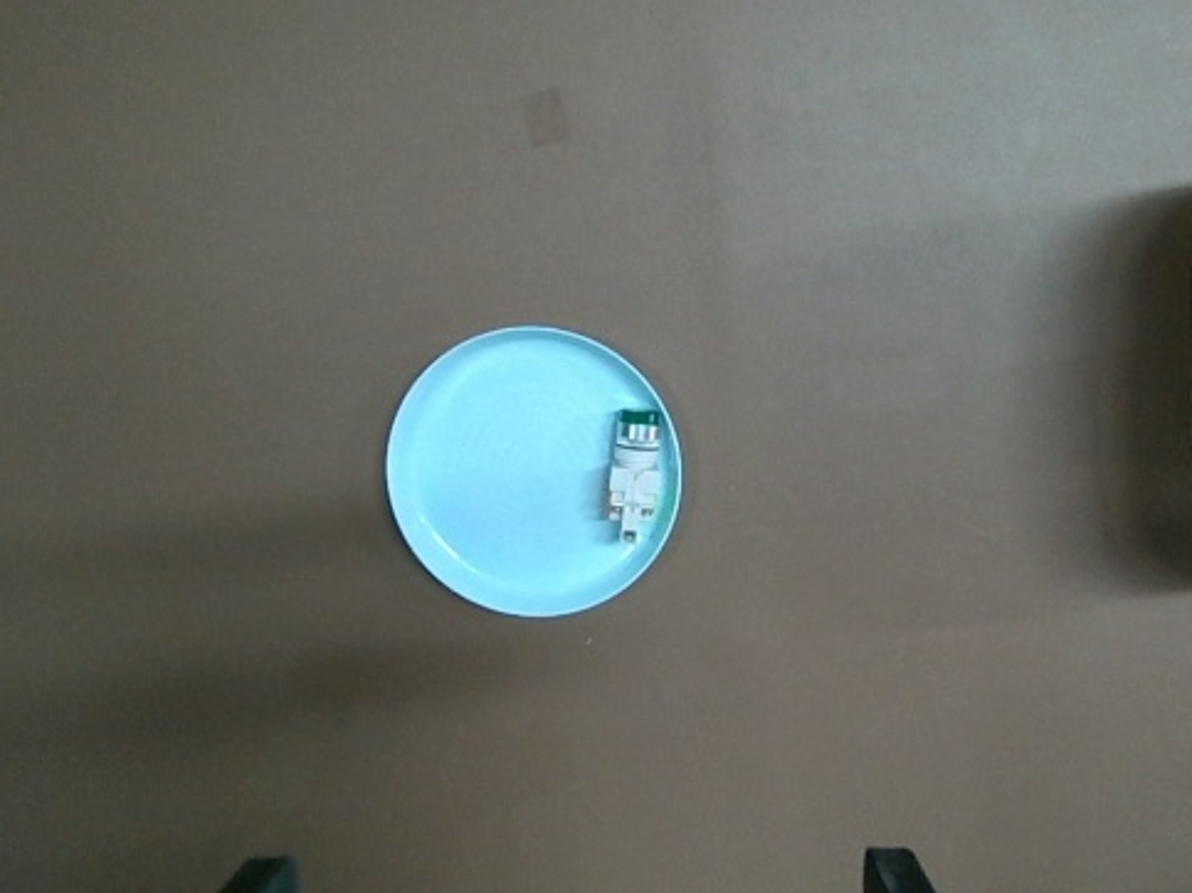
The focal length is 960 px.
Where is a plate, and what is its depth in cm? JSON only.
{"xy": [499, 447], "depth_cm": 61.0}
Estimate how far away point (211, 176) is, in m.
0.575
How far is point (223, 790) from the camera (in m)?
0.668
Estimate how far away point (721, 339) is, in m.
0.596
